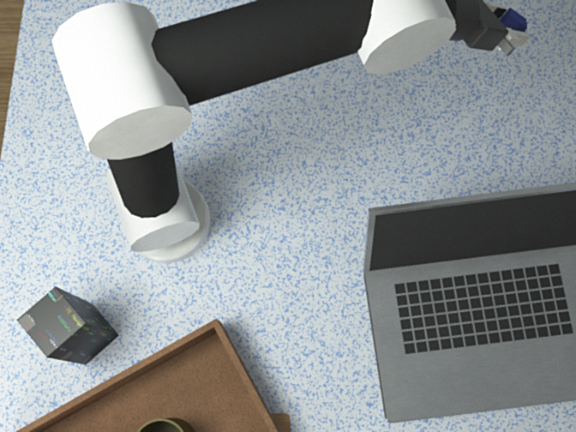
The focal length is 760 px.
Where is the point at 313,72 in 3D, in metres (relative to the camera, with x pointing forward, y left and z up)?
(1.320, -0.044, 0.250)

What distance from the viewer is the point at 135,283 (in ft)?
4.059

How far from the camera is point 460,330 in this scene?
119.1cm

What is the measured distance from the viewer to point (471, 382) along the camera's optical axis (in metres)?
1.172

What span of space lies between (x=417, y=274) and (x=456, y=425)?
23.9cm

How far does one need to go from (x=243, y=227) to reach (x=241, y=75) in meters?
0.511

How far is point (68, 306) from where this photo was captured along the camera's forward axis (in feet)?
3.421

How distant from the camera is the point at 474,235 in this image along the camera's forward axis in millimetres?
1131

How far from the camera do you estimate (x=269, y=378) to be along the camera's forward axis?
3.917 ft

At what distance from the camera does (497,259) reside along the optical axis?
1.218 meters

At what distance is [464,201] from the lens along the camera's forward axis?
1.026 meters

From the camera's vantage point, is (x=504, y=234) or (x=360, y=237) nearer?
(x=504, y=234)

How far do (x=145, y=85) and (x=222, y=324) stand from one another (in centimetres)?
58.2

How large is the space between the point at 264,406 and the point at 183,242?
29.2cm

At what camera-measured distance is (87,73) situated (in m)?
0.717

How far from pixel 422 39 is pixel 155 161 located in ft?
1.087

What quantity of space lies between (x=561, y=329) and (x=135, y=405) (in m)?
0.677

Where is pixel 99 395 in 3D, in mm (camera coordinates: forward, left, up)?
(1157, 288, -275)

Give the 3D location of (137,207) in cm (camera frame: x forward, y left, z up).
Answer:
(103.4, 20.5, 1.1)
